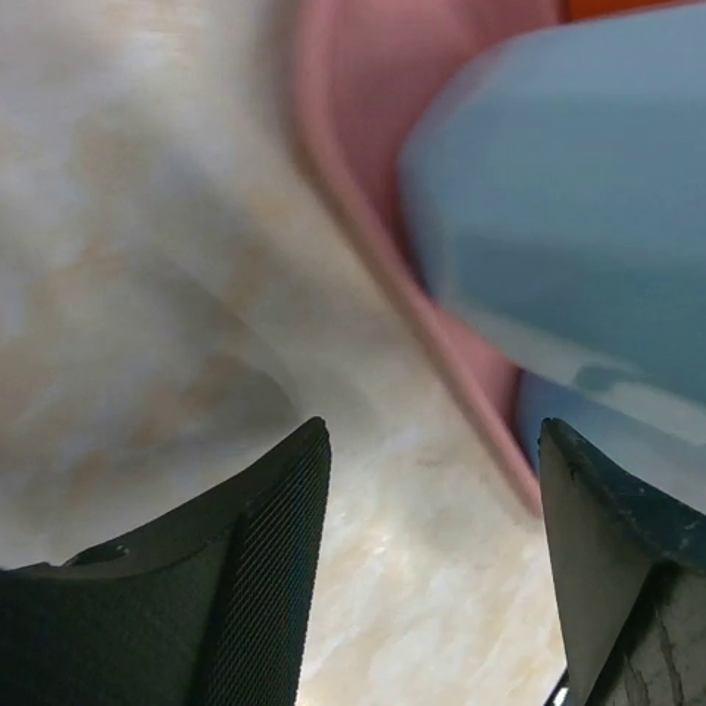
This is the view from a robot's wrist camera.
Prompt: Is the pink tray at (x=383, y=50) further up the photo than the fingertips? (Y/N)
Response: Y

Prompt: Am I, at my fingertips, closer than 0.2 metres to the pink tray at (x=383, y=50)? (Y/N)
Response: Y

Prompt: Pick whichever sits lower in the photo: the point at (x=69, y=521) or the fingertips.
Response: the point at (x=69, y=521)

